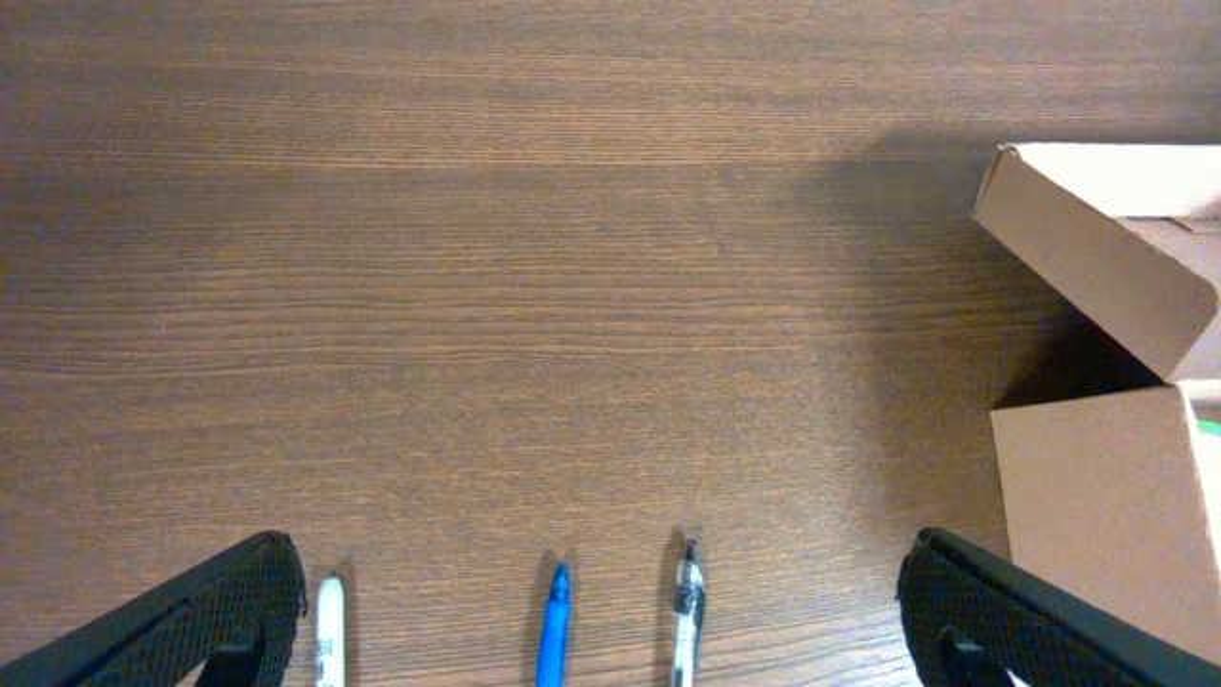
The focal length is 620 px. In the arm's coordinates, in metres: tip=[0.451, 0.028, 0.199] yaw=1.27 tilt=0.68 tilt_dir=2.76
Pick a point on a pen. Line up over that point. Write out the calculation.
Pen: pixel (554, 645)
Where the gripper would land: (581, 510)
Offset right in the picture ≈ -0.011 m
Offset up in the picture ≈ -0.059 m
Picture right, in the arm's axes = (cos(yaw), sin(yaw)) = (cos(1.27), sin(1.27)) = (0.296, 0.955)
Picture up, in the arm's axes = (-sin(yaw), cos(yaw)) = (-0.955, 0.296)
Move = offset right × picture right + offset up × picture up = -0.011 × (0.296, 0.955) + (-0.059) × (-0.955, 0.296) = (0.053, -0.028) m
New position = tip + move = (0.451, 0.028) + (0.053, -0.028) = (0.504, 0.000) m
Distance to move = √(0.053² + (-0.028)²) = 0.060 m
Lined up to begin with (within 0.02 m)? 0.060 ≥ 0.02, so no
